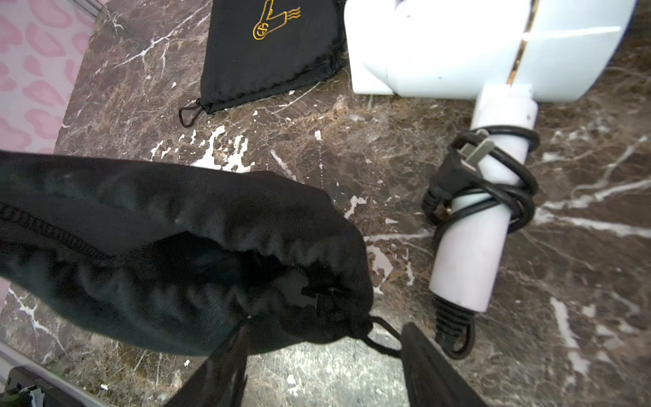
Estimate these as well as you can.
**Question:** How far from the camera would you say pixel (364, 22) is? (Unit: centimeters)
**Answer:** 17.2 cm.

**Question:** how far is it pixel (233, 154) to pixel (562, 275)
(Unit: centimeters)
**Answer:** 31.4 cm.

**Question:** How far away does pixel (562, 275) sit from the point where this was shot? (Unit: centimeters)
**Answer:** 14.7 cm.

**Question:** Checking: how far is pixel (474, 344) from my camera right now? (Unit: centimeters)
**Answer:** 15.6 cm.

